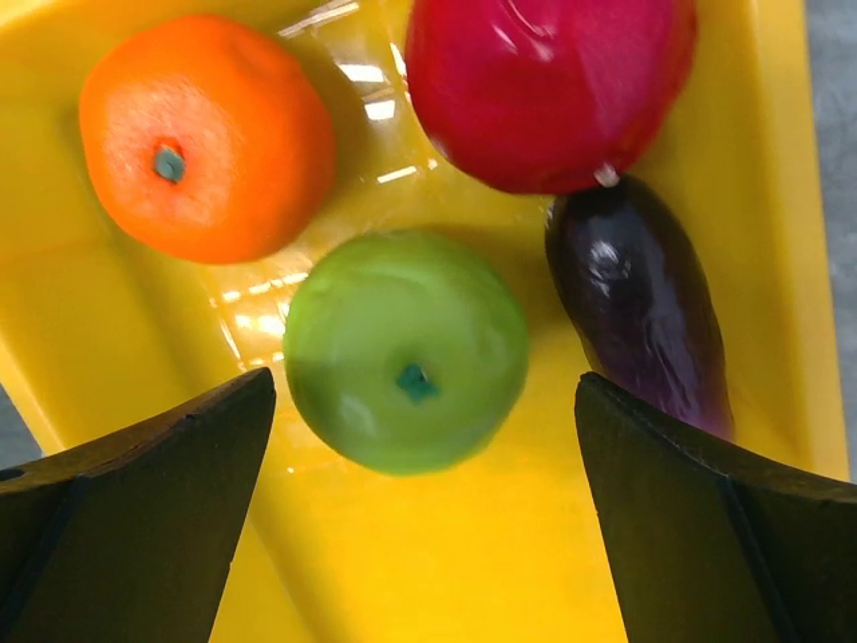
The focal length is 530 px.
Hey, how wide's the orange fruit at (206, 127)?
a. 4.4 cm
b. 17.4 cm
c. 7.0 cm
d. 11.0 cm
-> c
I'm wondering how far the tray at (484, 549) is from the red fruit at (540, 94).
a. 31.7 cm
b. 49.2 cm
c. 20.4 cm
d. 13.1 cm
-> c
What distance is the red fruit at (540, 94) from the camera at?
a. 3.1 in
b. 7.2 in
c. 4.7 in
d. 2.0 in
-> c
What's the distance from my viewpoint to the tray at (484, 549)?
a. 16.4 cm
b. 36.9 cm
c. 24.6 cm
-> c
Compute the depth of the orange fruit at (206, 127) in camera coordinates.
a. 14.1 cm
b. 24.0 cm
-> a
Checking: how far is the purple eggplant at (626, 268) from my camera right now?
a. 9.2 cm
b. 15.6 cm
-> b
